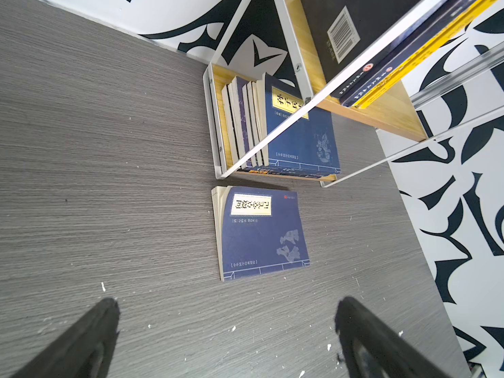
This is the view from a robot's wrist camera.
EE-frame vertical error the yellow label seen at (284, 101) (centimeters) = 3.1 up
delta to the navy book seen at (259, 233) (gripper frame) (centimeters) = 5.9 right, 15.2 down, 23.8 forward
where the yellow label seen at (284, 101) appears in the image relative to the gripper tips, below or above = above
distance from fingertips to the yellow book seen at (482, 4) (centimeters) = 25.8
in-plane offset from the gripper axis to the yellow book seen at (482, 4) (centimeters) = 18.5 right, 12.1 up
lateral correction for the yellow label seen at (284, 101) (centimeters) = 9.6 right
